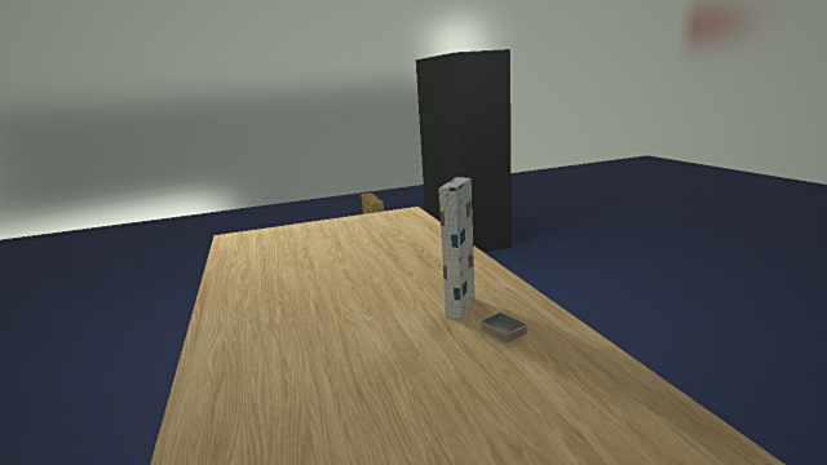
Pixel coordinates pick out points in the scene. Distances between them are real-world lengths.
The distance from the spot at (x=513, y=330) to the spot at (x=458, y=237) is 18.6 centimetres.
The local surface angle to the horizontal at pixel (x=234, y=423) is 0 deg.
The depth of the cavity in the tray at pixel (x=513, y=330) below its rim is 1.3 centimetres.
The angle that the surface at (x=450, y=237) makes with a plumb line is 0 deg.
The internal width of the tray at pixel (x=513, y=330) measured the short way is 4.8 centimetres.
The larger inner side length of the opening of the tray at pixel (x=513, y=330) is 6.3 centimetres.
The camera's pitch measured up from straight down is 73 deg.
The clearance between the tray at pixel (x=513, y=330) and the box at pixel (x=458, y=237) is 4.8 centimetres.
